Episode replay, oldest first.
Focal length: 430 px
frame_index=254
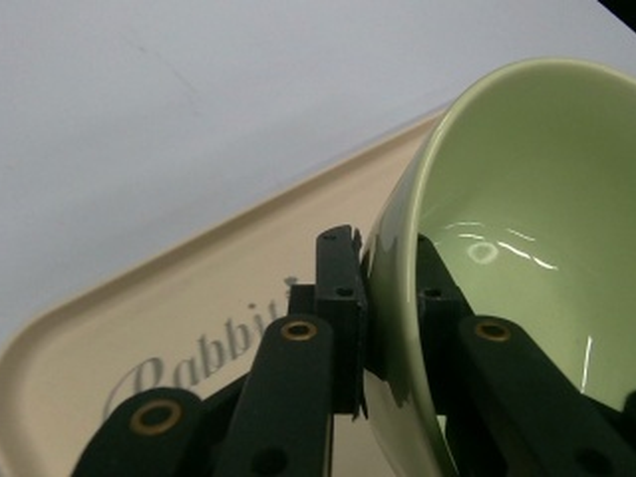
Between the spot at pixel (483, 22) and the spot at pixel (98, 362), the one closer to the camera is the spot at pixel (98, 362).
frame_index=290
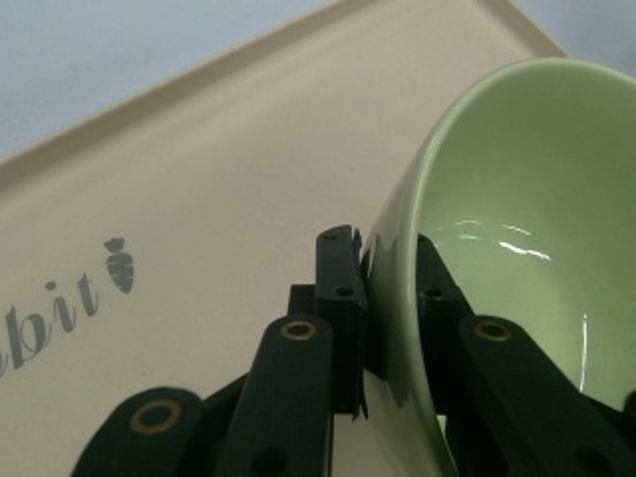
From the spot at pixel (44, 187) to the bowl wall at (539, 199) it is 17.7 centimetres.
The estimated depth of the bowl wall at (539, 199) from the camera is 15.8 centimetres.
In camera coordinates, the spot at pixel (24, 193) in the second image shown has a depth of 14.8 centimetres.
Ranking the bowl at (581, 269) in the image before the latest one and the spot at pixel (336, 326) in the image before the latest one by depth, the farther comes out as the bowl at (581, 269) in the image before the latest one.
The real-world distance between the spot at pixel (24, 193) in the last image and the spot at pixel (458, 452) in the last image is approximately 15.4 centimetres.
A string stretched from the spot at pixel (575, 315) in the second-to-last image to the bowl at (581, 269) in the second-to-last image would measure 1.7 centimetres.
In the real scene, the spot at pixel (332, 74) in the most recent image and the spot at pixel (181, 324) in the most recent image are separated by 13.3 centimetres, point to point.
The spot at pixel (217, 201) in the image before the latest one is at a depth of 22.7 centimetres.
